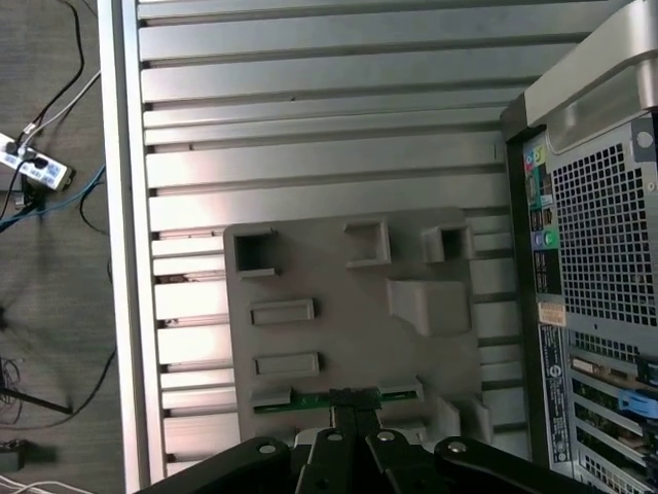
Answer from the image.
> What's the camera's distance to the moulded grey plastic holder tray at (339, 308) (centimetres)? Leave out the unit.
36.1
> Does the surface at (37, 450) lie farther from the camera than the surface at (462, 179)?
Yes
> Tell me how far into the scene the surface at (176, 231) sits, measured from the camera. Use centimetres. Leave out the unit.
37.2
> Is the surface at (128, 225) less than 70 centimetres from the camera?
Yes
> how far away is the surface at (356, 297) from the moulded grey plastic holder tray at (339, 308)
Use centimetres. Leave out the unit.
1.7
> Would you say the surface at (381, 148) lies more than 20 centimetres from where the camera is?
Yes
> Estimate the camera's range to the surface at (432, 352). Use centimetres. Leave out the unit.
36.2
